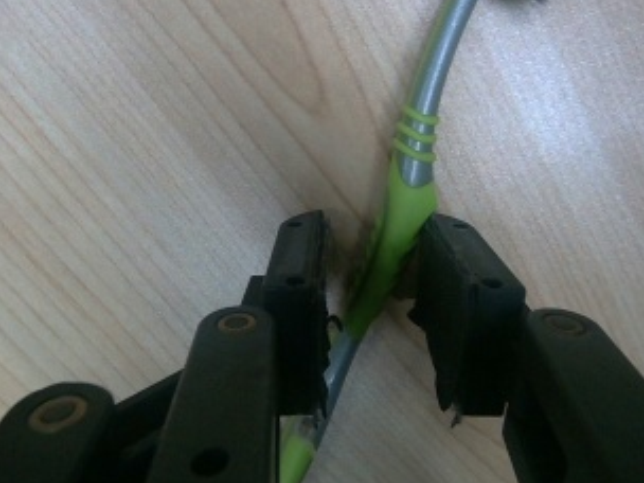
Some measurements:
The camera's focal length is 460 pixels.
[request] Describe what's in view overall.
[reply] A slim green and grey handled item, which looks like a toothbrush, lies on a pale wood-grain surface. The gripper's black jaws are open on either side of its green grip section. A bit of something dark shows at the top edge.
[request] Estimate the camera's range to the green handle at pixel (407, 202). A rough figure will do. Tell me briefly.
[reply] Close to 10 cm.
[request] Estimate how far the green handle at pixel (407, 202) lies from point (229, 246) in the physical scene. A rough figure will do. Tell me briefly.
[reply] Roughly 4 cm.
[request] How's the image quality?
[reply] It's a bit soft and low-res, with some glare at the upper right, but the main shapes are clear.
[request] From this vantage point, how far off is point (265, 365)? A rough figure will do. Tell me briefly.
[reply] 6 cm or so.
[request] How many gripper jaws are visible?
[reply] Two jaws are visible.
